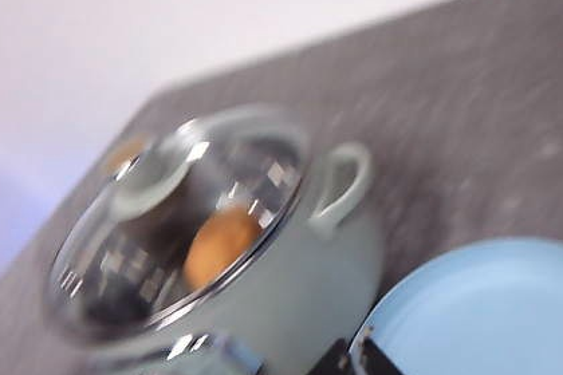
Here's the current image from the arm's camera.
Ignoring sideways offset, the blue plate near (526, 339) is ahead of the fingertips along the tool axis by 0.230 meters.
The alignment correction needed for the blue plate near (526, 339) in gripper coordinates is 0.113 meters right and 0.133 meters down.
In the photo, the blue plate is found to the right of the gripper.
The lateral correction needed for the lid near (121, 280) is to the left.
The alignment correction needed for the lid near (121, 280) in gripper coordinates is 0.193 meters left and 0.144 meters down.
